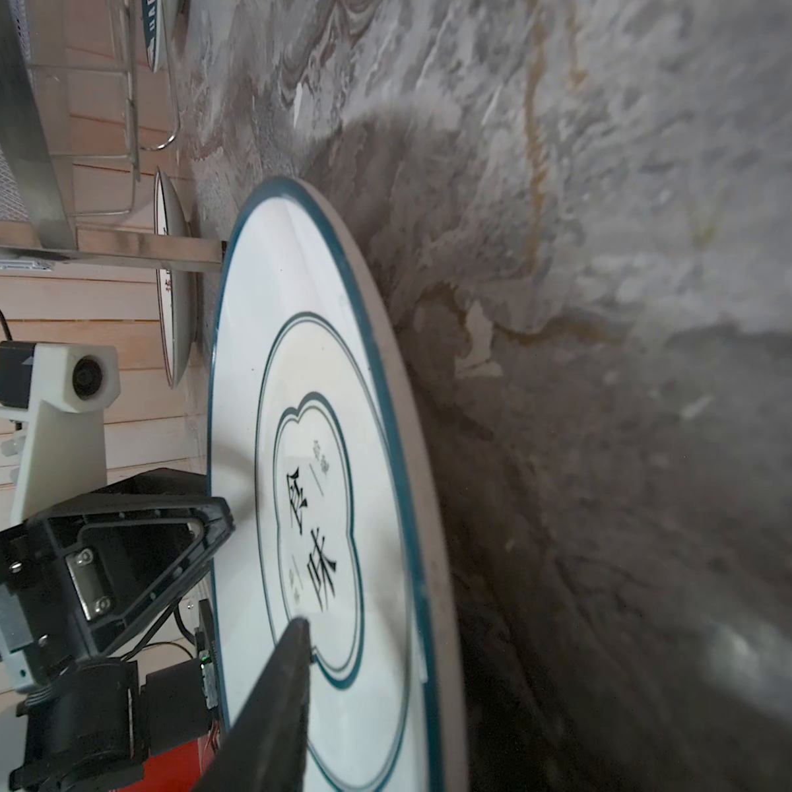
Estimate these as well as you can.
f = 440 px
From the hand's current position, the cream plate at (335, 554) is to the left.
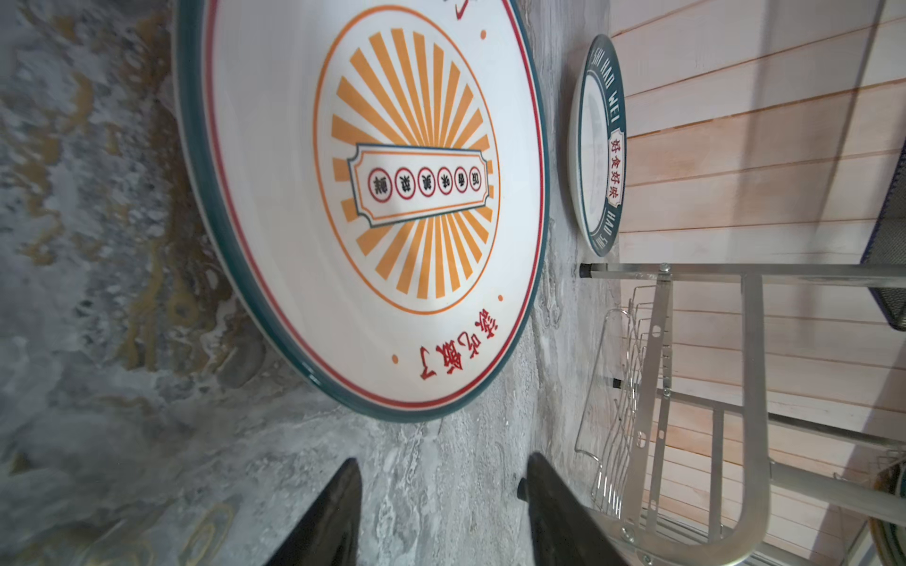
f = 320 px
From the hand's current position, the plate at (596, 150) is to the right.
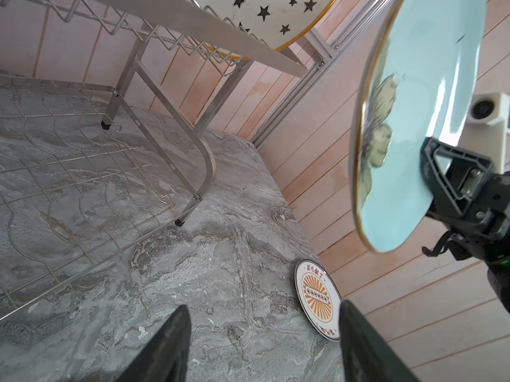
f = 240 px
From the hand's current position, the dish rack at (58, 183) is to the left.
